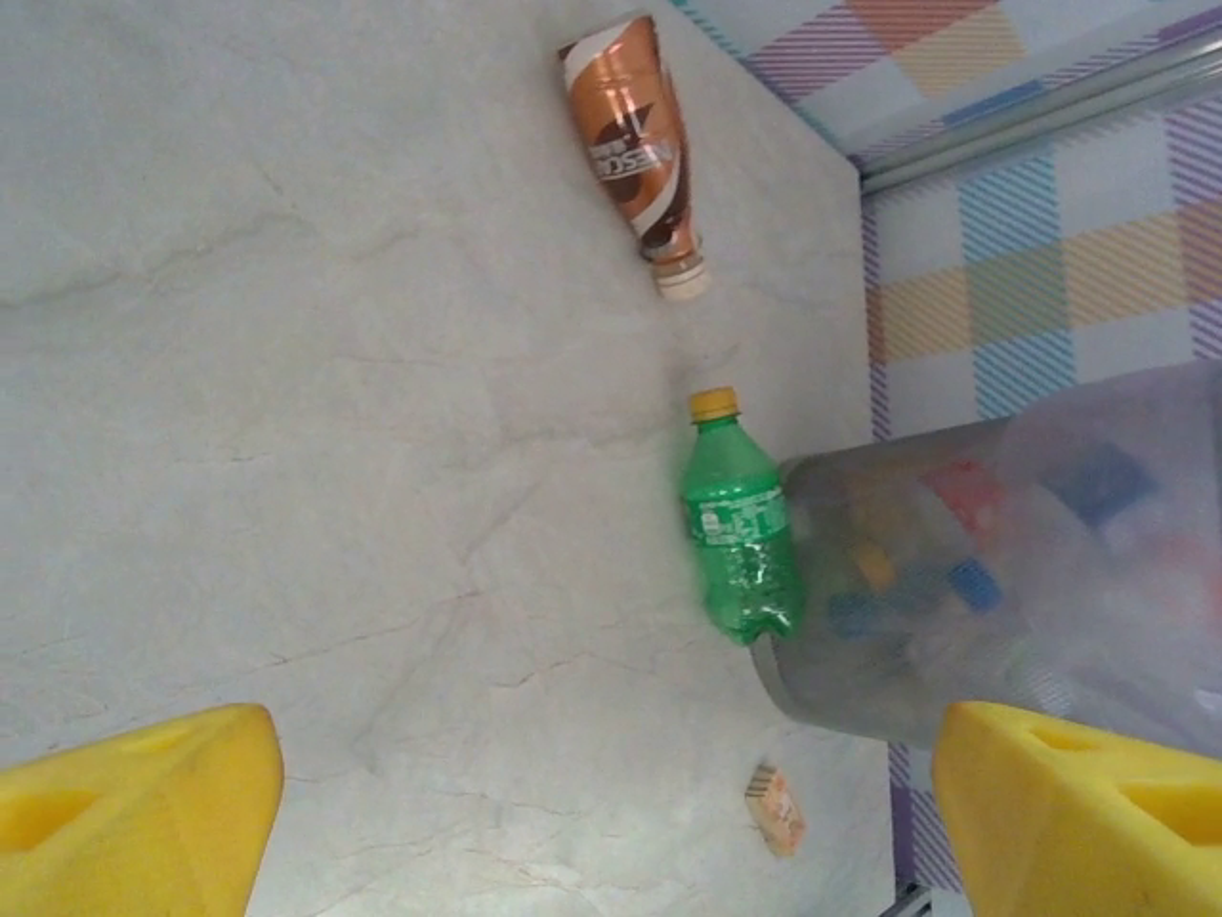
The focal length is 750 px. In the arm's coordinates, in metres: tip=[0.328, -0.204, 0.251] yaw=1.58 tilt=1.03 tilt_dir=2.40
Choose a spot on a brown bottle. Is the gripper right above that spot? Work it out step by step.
Brown bottle: pixel (631, 134)
Spot straight below the gripper: (69, 675)
Error right in the picture ≈ 0.216 m
Error up in the picture ≈ 0.285 m
Picture right, in the arm's axes = (cos(yaw), sin(yaw)) = (cos(1.58), sin(1.58)) = (-0.009, 1.000)
Picture up, in the arm's axes = (-sin(yaw), cos(yaw)) = (-1.000, -0.009)
Move = error right · picture right + error up · picture up = 0.216 · (-0.009, 1.000) + 0.285 · (-1.000, -0.009) = (-0.287, 0.213) m
Goal = tip + move = (0.328, -0.204) + (-0.287, 0.213) = (0.041, 0.009) m
Length of the move = √((-0.287)² + 0.213²) = 0.357 m
Lined up (within 0.02 m)? 0.357 ≥ 0.02, so no
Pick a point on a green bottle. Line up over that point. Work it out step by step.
Green bottle: pixel (739, 526)
Spot straight below the gripper: (69, 675)
Error right in the picture ≈ 0.318 m
Error up in the picture ≈ 0.075 m
Picture right, in the arm's axes = (cos(yaw), sin(yaw)) = (cos(1.58), sin(1.58)) = (-0.009, 1.000)
Picture up, in the arm's axes = (-sin(yaw), cos(yaw)) = (-1.000, -0.009)
Move = error right · picture right + error up · picture up = 0.318 · (-0.009, 1.000) + 0.075 · (-1.000, -0.009) = (-0.078, 0.317) m
Goal = tip + move = (0.328, -0.204) + (-0.078, 0.317) = (0.250, 0.113) m
Length of the move = √((-0.078)² + 0.317²) = 0.326 m
Already lined up (within 0.02 m)? 0.326 ≥ 0.02, so no
